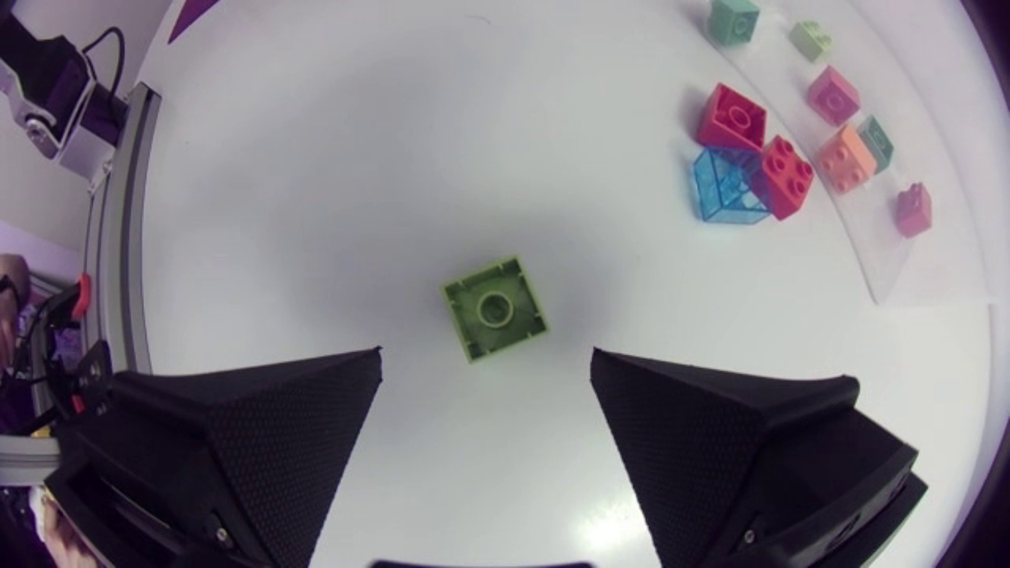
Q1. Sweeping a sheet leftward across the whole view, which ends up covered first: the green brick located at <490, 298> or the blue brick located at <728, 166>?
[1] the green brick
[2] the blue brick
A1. 2

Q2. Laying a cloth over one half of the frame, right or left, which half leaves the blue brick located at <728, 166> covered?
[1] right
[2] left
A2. 1

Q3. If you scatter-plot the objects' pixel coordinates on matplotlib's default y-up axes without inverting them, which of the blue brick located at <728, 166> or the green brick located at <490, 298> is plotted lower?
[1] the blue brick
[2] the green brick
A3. 1

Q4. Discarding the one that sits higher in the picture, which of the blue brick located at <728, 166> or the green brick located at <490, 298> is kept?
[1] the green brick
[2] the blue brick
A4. 1

